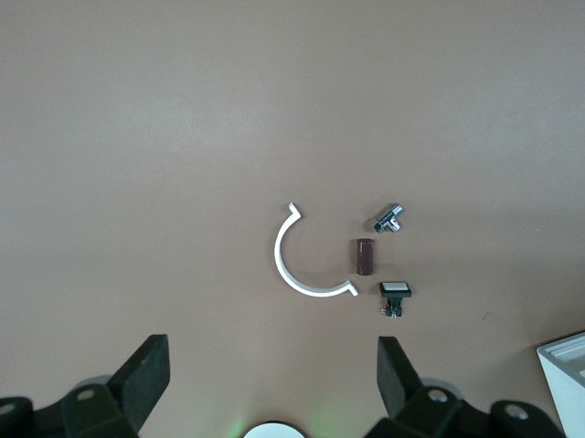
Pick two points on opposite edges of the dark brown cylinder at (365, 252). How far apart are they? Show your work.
Real span ≈ 6.4 cm
Opposite edges: (365, 238), (365, 275)
Span in the image = 275 - 238 = 37 px
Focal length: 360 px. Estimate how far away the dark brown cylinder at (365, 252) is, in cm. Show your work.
Distance from the camera = focal length * real span / span in the image = 360 * 6.4 / 37 = 62.3 cm
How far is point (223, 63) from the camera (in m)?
0.591
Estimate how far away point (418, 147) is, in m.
0.599
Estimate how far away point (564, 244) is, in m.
0.615
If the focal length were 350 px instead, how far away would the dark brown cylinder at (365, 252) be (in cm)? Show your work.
Distance from the camera = focal length * real span / span in the image = 350 * 6.4 / 37 = 60.5 cm
